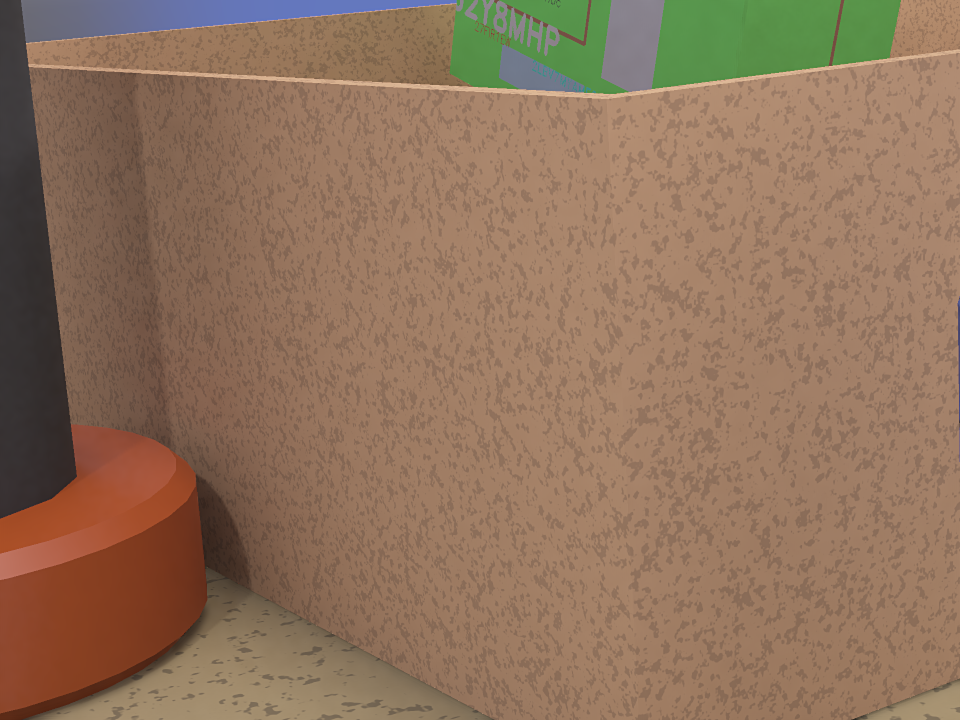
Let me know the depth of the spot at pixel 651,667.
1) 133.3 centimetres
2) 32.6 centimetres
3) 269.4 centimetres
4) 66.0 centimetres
2

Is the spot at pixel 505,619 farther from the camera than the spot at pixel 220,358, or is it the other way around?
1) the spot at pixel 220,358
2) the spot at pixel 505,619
1

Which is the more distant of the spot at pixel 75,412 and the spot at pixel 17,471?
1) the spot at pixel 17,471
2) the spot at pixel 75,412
2

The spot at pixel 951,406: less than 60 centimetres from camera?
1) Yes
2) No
1

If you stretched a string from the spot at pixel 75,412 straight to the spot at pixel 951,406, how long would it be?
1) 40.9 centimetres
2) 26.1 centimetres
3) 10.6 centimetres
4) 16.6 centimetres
2

